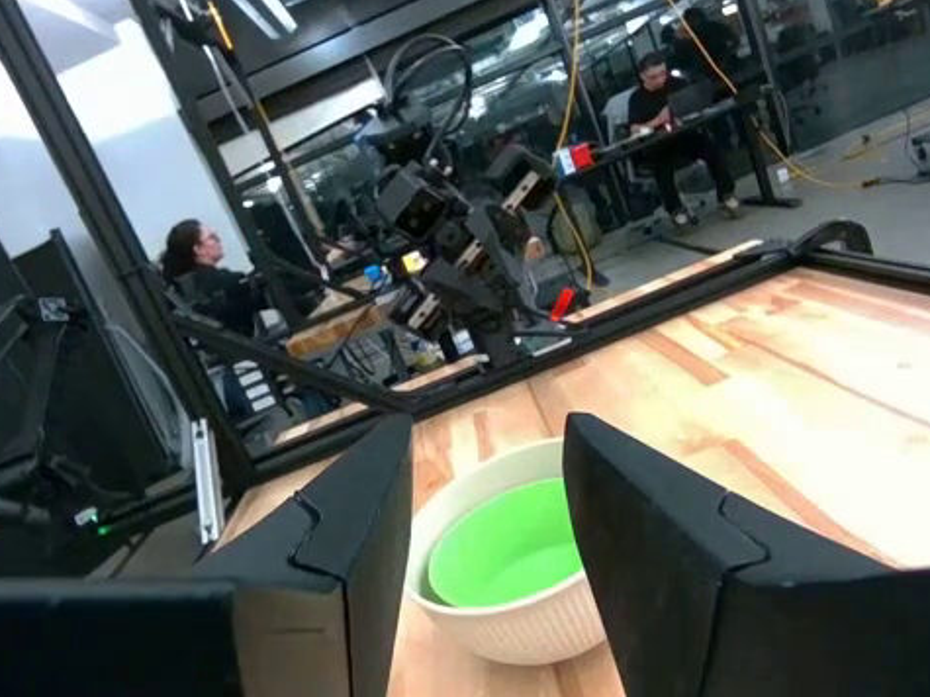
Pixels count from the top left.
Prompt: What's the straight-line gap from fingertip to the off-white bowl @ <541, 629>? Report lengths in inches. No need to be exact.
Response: about 8 in

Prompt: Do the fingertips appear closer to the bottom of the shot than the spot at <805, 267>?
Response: yes

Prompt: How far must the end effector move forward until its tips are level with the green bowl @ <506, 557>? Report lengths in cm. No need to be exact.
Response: about 24 cm

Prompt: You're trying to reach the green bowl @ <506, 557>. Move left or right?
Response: right

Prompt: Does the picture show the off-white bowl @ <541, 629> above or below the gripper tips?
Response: below

